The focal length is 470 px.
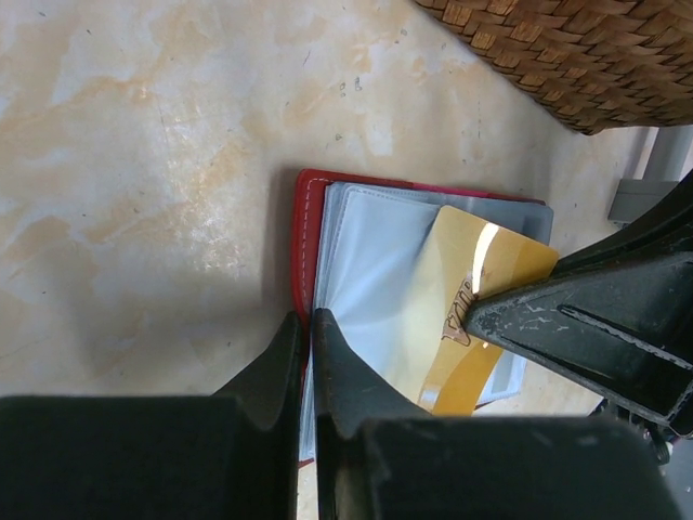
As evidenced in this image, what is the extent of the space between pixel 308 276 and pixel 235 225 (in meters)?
0.03

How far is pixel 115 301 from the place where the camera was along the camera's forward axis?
117 millimetres

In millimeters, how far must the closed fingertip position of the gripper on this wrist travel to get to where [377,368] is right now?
40

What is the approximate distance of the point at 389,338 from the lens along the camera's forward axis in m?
0.18

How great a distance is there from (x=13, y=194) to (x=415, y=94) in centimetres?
13.4

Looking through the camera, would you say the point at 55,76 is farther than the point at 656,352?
No

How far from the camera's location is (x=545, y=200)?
25.3 centimetres

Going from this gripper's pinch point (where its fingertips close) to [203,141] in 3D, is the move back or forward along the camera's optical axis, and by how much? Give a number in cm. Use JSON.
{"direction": "back", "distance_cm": 2.4}

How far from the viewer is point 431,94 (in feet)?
0.59

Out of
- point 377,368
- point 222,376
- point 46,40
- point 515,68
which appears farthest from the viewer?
point 515,68

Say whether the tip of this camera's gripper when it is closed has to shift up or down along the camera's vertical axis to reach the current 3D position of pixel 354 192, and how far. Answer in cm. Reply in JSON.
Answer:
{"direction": "up", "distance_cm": 4.1}

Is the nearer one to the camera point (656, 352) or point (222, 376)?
point (222, 376)

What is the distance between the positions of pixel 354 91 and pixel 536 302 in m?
0.11

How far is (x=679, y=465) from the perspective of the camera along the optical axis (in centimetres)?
55.7

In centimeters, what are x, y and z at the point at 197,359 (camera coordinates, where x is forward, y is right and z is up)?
(13.6, -4.4, -2.9)

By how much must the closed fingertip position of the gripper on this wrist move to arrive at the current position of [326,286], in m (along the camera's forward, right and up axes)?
(0.002, 0.005, 0.011)

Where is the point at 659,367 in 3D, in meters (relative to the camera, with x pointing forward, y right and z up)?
(0.188, 0.120, -0.041)

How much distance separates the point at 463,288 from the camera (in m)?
0.19

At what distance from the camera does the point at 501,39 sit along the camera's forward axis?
18.0cm

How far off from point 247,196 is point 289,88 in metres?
0.04

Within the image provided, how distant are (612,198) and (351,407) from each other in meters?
0.29

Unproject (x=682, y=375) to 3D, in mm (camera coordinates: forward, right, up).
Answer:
(179, 122, -42)

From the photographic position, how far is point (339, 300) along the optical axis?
0.511ft

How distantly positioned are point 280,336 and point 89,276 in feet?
0.16

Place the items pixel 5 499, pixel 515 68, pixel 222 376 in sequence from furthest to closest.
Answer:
pixel 515 68, pixel 222 376, pixel 5 499

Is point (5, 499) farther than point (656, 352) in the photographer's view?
No

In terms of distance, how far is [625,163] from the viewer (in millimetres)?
312
